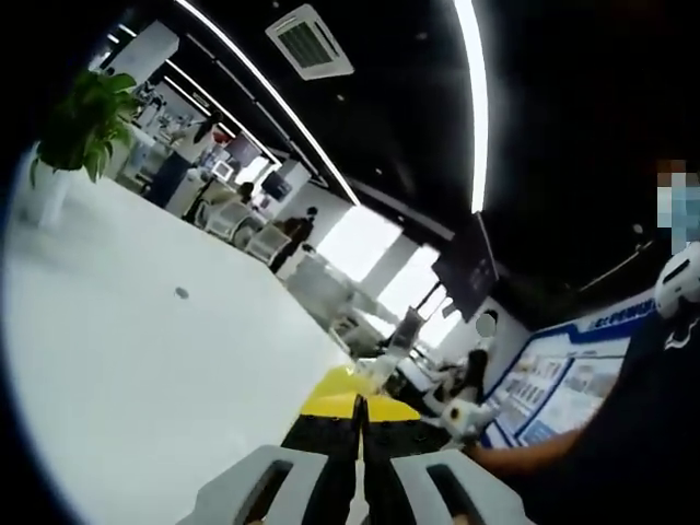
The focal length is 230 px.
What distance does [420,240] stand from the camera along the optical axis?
526.8 cm

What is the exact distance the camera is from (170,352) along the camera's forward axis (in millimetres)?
276

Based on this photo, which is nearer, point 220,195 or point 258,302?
point 258,302

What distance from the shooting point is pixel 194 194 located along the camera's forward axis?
88.54 inches

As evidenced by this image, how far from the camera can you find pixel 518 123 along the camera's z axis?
50.64 inches

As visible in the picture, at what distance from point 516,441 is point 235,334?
248.1cm

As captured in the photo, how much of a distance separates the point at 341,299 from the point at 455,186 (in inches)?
96.03

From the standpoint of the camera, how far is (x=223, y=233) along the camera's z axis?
2495 mm

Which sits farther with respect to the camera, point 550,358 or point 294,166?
point 294,166

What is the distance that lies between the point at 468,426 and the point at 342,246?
18.249 feet

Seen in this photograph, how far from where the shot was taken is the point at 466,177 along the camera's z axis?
8.590ft

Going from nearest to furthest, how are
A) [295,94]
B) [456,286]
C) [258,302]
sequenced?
[258,302] → [456,286] → [295,94]

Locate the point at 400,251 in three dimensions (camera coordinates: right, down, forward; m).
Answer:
(0.910, -0.799, 5.334)

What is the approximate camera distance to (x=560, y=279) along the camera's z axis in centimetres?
253.0

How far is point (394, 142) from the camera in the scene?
2.903 metres

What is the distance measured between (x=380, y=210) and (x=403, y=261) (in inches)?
57.69

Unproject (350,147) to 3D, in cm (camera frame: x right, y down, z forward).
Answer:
(-20.8, -253.0, 370.2)

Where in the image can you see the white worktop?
[142, 361]
